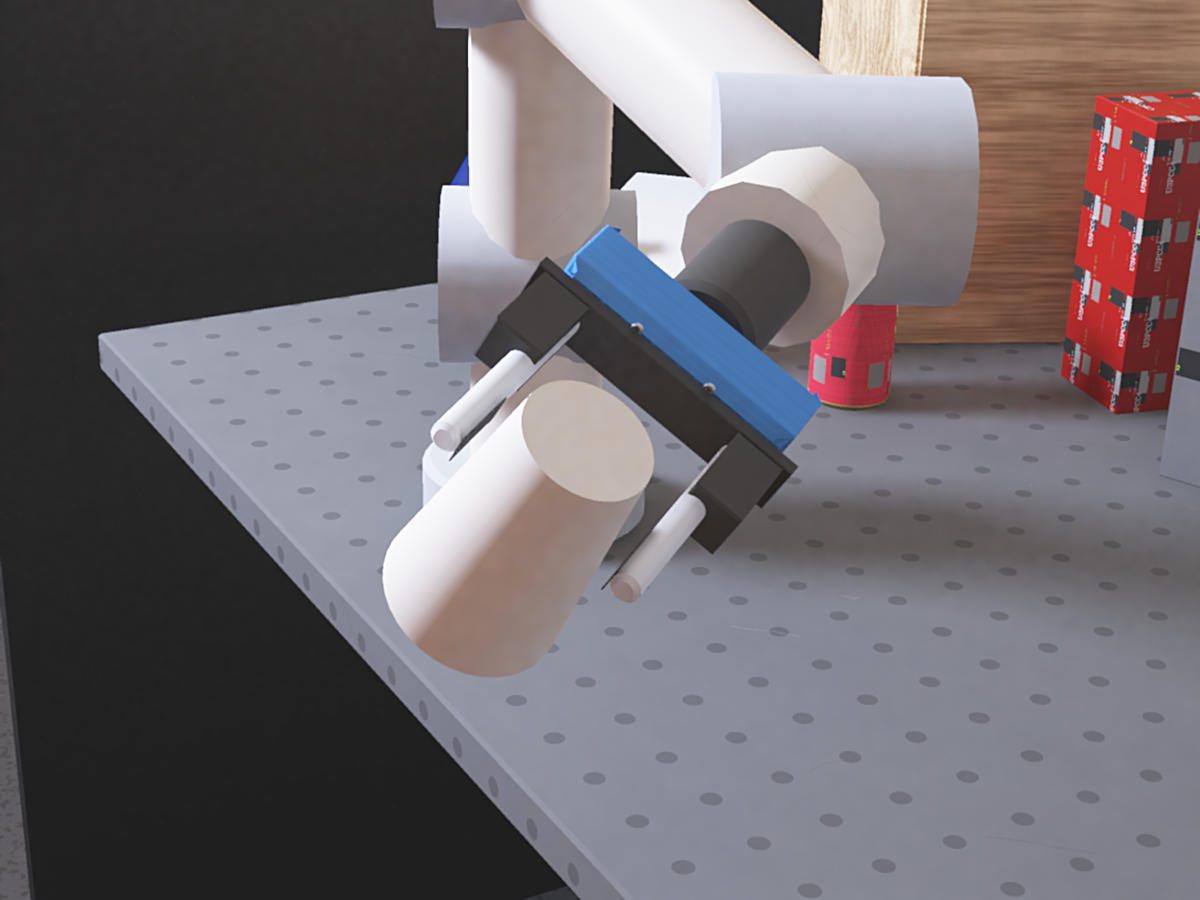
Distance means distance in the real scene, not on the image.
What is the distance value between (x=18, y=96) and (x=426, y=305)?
433 mm

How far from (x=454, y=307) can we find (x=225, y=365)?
341 mm

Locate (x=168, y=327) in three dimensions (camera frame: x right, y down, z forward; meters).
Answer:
(-0.302, -0.086, 1.406)

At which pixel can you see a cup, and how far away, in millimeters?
(519, 531), 638 millimeters

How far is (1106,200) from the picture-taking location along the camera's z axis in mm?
1294

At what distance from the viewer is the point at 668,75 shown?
0.872m

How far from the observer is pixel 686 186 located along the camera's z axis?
69.20 inches

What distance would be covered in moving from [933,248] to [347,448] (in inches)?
19.93

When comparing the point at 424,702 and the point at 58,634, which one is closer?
the point at 424,702

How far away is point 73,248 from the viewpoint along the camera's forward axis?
67.45 inches

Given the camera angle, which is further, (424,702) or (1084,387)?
(1084,387)

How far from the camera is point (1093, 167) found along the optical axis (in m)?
1.305

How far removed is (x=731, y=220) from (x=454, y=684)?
11.53 inches

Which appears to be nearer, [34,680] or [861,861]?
[861,861]

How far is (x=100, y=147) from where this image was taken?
1693 mm

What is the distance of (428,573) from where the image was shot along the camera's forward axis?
26.33 inches

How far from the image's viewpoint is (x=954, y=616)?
104.8 centimetres

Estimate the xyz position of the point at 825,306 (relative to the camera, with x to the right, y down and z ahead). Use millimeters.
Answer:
(90, -57, 799)
